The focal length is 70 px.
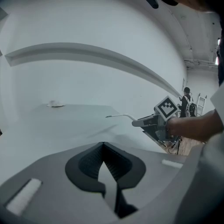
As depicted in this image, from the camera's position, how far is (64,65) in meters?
0.565

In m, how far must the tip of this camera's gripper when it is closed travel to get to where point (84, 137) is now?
0.276

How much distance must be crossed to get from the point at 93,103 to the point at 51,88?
1.973ft

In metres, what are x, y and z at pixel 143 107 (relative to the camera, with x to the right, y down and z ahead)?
(0.691, -0.090, 1.413)

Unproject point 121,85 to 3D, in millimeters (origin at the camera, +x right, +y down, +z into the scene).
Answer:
(151, -411, 991)

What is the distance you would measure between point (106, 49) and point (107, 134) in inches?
34.61

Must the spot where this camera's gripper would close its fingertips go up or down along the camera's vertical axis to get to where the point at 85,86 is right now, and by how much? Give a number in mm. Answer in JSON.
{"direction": "up", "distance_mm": 387}

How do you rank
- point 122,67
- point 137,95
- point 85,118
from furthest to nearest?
1. point 137,95
2. point 122,67
3. point 85,118

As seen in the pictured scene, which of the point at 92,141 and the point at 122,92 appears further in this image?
the point at 122,92

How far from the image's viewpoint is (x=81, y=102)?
33.09 inches

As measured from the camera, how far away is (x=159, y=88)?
4.749 ft

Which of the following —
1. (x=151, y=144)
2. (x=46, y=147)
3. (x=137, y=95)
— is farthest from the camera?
(x=137, y=95)

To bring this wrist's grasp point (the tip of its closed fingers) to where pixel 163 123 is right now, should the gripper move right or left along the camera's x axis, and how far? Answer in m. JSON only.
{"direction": "right", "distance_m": 0.192}

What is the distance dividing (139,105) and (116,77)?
2.498 feet

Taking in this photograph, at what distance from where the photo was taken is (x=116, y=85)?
961 millimetres

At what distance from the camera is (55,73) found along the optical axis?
1.827ft

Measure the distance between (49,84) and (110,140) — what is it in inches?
36.35

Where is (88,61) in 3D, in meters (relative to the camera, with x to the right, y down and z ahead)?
(-0.271, -0.641, 0.671)

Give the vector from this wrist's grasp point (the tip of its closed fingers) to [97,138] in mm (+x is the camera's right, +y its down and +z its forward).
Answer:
(-74, 95, 240)

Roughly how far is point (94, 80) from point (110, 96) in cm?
33.6

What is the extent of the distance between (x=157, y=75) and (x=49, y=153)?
67.74 inches

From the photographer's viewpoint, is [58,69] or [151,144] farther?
[58,69]

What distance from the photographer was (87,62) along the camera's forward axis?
667mm

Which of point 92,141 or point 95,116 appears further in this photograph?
point 95,116

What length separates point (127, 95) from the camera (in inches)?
43.71

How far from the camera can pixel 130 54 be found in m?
0.732

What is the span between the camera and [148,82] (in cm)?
121.6
